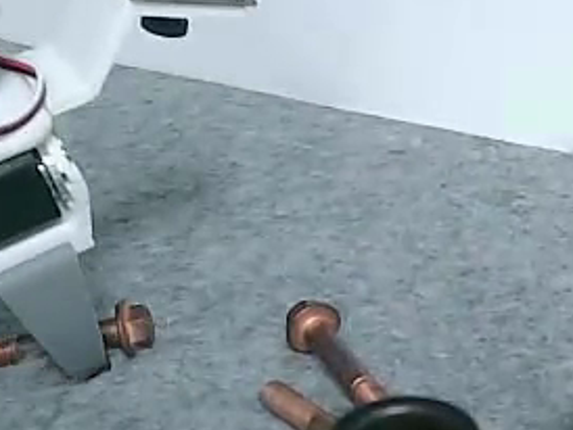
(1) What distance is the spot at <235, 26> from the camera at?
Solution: around 57 centimetres
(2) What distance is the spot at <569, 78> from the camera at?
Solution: around 46 centimetres
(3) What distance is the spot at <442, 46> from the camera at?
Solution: around 49 centimetres
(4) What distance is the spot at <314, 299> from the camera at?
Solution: around 37 centimetres
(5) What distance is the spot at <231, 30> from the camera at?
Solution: around 57 centimetres
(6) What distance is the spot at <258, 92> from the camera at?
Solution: around 57 centimetres
